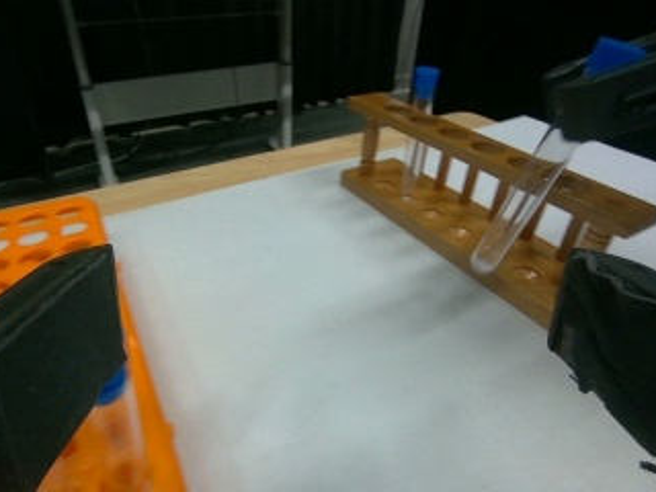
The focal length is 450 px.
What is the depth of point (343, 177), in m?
0.430
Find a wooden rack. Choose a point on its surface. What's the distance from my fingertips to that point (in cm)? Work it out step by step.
Where the fingertips would meet: pixel (330, 276), depth ≈ 11.4 cm
Wooden rack: pixel (439, 214), depth ≈ 36.9 cm
Forward = object depth - fingertip depth = 36.9 - 11.4 = 25.5 cm
Right of the fingertips ≈ 11.2 cm
Down from the fingertips ≈ -3.5 cm
Straight-line distance = √(forward² + right² + down²) = √(25.5² + 11.2² + (-3.5)²) = 28.1 cm
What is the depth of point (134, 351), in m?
0.203
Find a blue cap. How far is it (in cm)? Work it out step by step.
Position in the image: (613, 54)
Opposite edges: (607, 37), (617, 68)
Size in pixels = √((617 - 607)² + (68 - 37)²) = 33 px
Physical size ≈ 1.2 cm
Distance = focal length · physical size / size in pixels = 450 · 1.2 / 33 = 16.4 cm
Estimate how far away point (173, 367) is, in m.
0.253
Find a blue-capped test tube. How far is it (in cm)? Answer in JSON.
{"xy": [427, 74], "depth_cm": 32.6}
